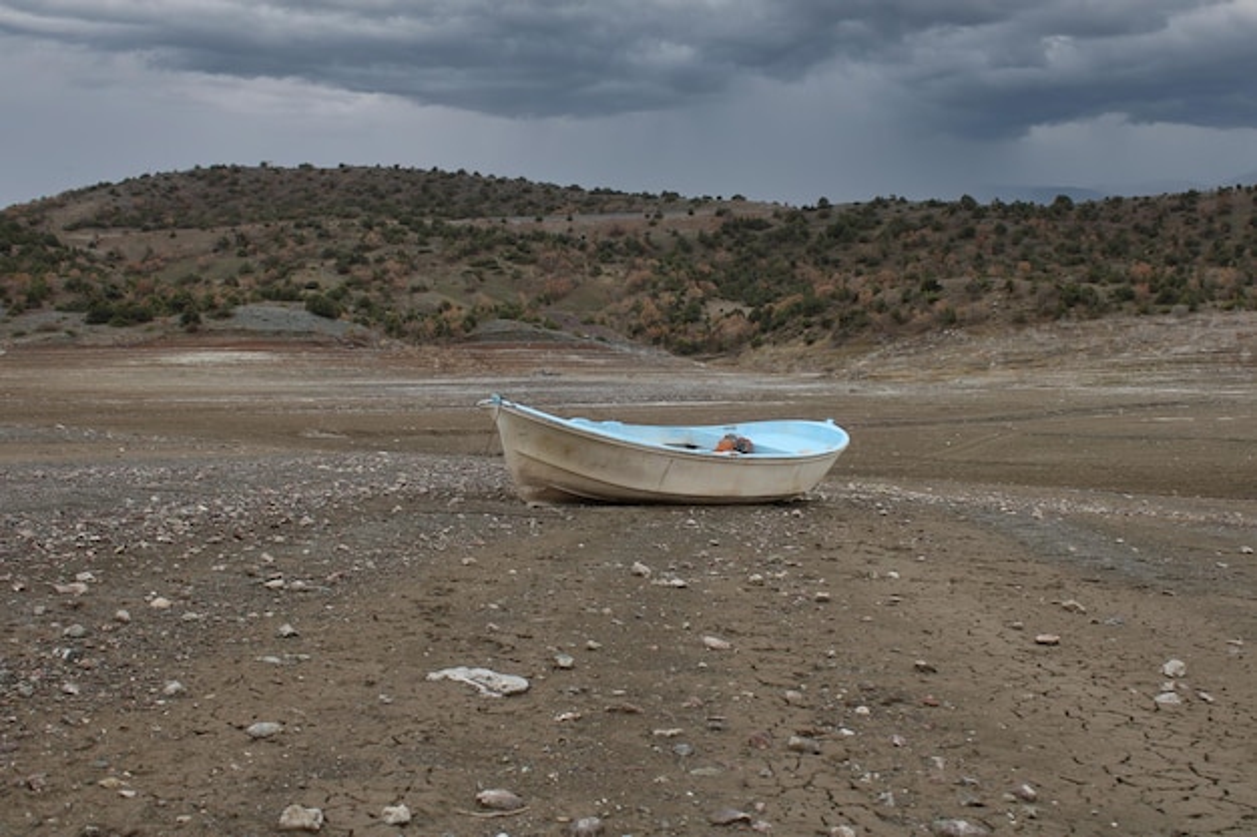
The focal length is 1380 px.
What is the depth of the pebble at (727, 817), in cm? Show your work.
Opposite edges: (707, 818), (752, 818)
Real size ≈ 18.6 cm
Apparent size = 752 - 707 = 45 px
Depth = focal length × real size / apparent size = 1380 × 18.6 / 45 = 570.4 cm
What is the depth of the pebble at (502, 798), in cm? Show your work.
Opposite edges: (474, 799), (523, 801)
Real size ≈ 20.4 cm
Apparent size = √((523 - 474)² + (801 - 799)²) = 49 px
Depth = focal length × real size / apparent size = 1380 × 20.4 / 49 = 574.5 cm
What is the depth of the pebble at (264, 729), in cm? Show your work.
Opposite edges: (245, 731), (283, 728)
Real size ≈ 17.8 cm
Apparent size = √((283 - 245)² + (731 - 728)²) = 38 px
Depth = focal length × real size / apparent size = 1380 × 17.8 / 38 = 646.4 cm
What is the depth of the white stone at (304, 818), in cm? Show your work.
Opposite edges: (279, 816), (324, 820)
Real size ≈ 17.8 cm
Apparent size = √((324 - 279)² + (820 - 816)²) = 45 px
Depth = focal length × real size / apparent size = 1380 × 17.8 / 45 = 545.9 cm
